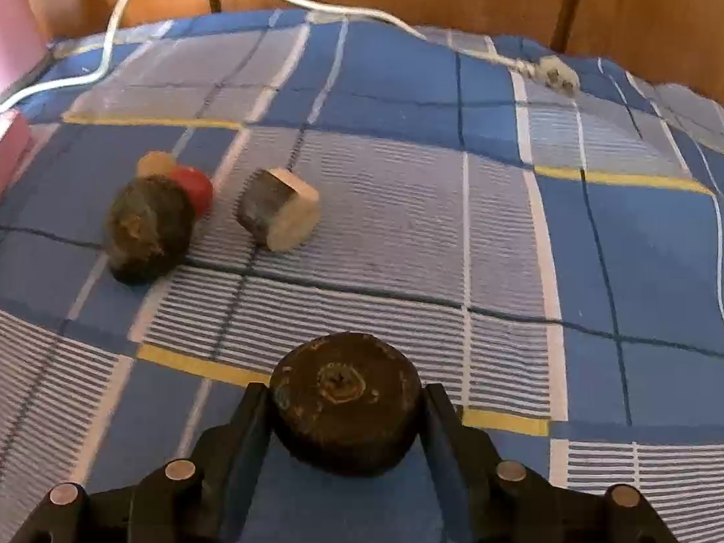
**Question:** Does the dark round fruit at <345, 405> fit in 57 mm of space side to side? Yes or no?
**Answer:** yes

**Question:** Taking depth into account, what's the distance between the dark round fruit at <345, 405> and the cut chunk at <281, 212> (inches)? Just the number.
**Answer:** 3.2

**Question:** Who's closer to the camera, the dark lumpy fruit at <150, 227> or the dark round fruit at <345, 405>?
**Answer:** dark round fruit

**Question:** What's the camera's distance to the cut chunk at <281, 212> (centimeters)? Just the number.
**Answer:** 15.4

